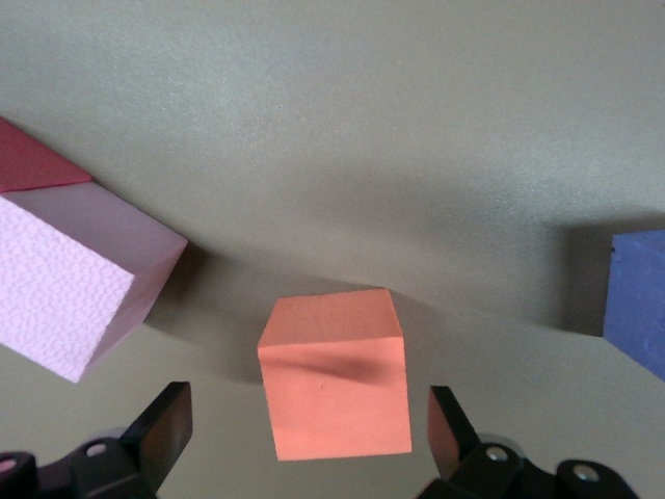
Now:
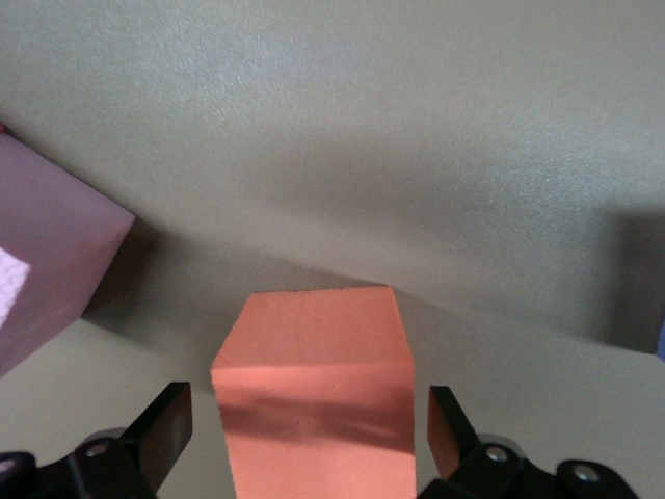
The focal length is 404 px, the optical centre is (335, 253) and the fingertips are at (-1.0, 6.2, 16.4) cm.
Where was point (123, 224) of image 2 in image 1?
[180, 246]
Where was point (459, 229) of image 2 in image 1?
[439, 242]
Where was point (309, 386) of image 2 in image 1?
[329, 357]
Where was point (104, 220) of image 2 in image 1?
[169, 244]
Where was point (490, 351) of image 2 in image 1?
[470, 339]
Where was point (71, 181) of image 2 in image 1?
[142, 216]
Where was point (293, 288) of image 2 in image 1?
[311, 292]
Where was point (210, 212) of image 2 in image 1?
[246, 235]
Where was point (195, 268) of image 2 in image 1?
[234, 280]
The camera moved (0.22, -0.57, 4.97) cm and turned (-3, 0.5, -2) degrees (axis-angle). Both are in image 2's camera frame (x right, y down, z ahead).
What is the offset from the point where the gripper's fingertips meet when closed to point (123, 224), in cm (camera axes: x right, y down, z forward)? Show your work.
Match in image 1: (180, 246)
Lens distortion: small
Without the rotation = (180, 246) rotated by (3, -0.5, 2) degrees = (176, 219)
Disparity in x = 176 - 123 = 53 px
Pixels from centre = 176 - 335 = -159 px
Depth = (focal length × move right - pixels from centre × move ahead) / disparity = (404 × 0.22 - (-159) × 4.97) / 53 = (88.88 - (-790.23)) / 53 = 879.11 / 53 = 16.6 cm
Right of the camera = (x - centre x) × depth / focal length = (123 - 335) × 16.6 / 404 = -8.7 cm
Down from the camera = (y - centre y) × depth / focal length = (224 - 253) × 16.6 / 404 = -1.2 cm
Offset = (right, down, depth) - fingertips = (-8.7, -1.2, 16.6) - (-1.0, 6.2, 16.4) = (-7.7, -7.4, 0.2) cm
Between the fingers? no
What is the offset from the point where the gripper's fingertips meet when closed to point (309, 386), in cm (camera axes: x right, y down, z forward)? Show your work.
Match in image 1: (329, 357)
Lens distortion: small
Without the rotation = (329, 357) rotated by (3, -0.5, 2) degrees = (322, 334)
Disparity in y = 334 - 386 = -52 px
Pixels from centre = 334 - 253 = 81 px
Depth = (focal length × move down - pixels from centre × move ahead) / disparity = (404 × (-0.57) - 81 × 4.97) / (-52) = (-230.28 - 402.57) / (-52) = -632.85 / (-52) = 12.2 cm
Right of the camera = (x - centre x) × depth / focal length = (309 - 335) × 12.2 / 404 = -0.8 cm
Down from the camera = (y - centre y) × depth / focal length = (386 - 253) × 12.2 / 404 = 4.0 cm
Offset = (right, down, depth) - fingertips = (-0.8, 4.0, 12.2) - (-1.0, 6.2, 16.4) = (0.2, -2.2, -4.2) cm
Between the fingers? no
